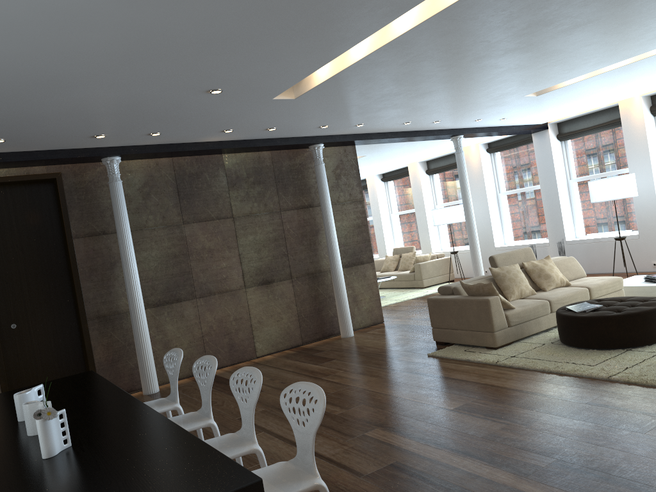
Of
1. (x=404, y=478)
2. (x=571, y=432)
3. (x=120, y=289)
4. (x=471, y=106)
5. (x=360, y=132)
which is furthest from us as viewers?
(x=360, y=132)

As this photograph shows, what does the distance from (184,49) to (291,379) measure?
3851mm

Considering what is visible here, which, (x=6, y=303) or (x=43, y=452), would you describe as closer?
(x=43, y=452)

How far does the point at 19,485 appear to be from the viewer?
2366mm

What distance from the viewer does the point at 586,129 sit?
10.7 metres

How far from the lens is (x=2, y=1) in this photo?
2.90 meters

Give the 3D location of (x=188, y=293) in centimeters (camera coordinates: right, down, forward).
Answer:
(-185, 62, 752)

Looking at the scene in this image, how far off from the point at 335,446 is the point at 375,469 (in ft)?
1.92

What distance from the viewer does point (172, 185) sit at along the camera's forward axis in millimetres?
7505

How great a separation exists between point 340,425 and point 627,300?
11.5 feet

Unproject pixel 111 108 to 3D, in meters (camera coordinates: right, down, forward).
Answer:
(-1.96, -1.24, 5.13)

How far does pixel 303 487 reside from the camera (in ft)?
8.48

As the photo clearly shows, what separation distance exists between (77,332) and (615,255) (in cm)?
903

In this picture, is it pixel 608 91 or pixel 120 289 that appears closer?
pixel 120 289

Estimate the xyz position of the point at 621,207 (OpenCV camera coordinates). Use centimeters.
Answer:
(541, -71, 1048)

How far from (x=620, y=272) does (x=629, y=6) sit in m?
6.81

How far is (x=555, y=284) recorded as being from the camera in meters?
7.29

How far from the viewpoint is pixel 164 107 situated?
5407 mm

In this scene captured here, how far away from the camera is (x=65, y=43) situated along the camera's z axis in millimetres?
3543

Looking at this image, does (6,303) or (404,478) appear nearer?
(404,478)

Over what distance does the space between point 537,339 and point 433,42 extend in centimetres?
348

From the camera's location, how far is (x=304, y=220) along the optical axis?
854cm

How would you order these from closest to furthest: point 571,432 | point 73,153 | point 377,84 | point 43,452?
point 43,452 → point 571,432 → point 377,84 → point 73,153
